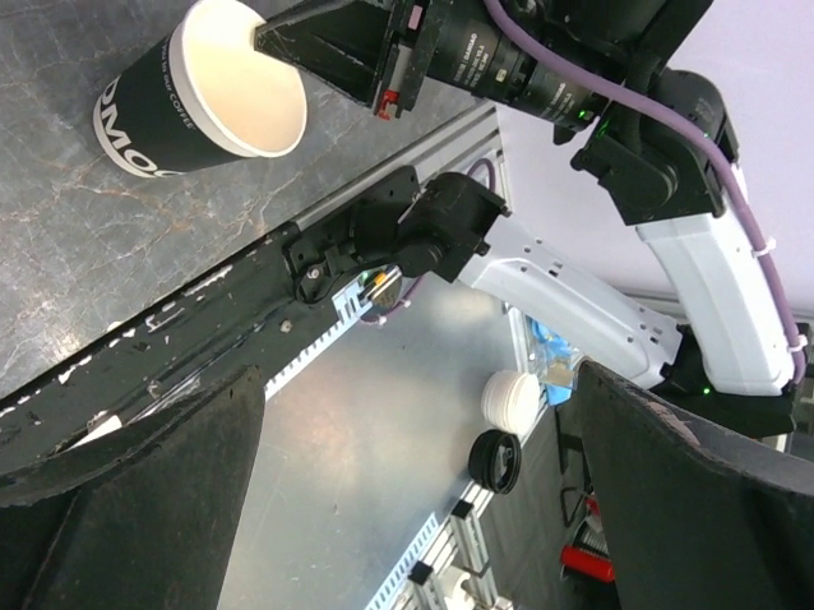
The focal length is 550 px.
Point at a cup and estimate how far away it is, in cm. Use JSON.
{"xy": [199, 109], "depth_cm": 28.8}
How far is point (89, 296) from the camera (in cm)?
36.6
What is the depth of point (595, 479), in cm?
13.3
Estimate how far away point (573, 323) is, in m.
0.477
